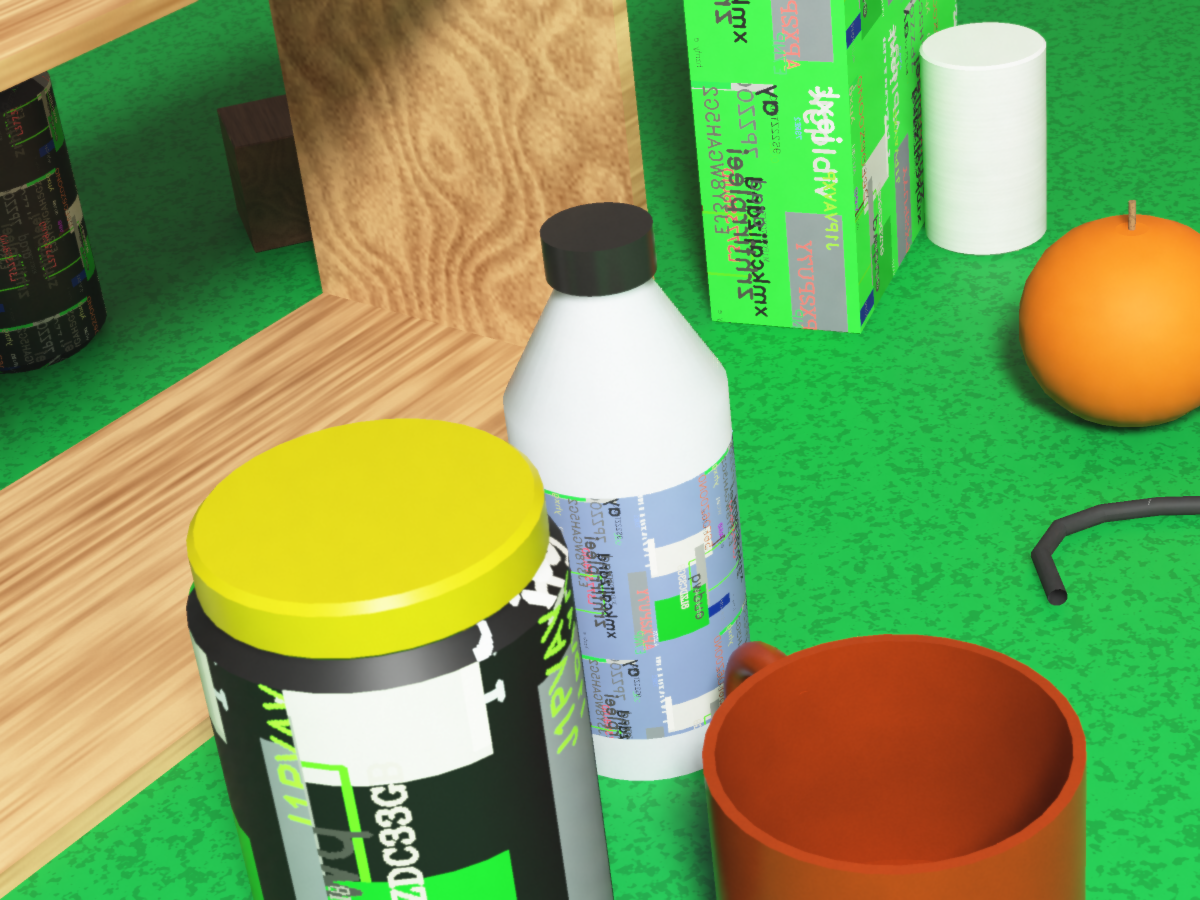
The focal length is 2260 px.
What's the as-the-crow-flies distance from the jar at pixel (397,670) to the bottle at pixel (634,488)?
12.6 cm
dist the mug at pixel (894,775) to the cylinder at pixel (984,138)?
36.8 cm
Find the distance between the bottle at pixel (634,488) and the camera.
59.9 cm
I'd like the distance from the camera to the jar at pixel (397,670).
49.1 cm
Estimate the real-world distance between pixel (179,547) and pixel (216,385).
11.4 cm
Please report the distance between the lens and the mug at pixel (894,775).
58.9 cm
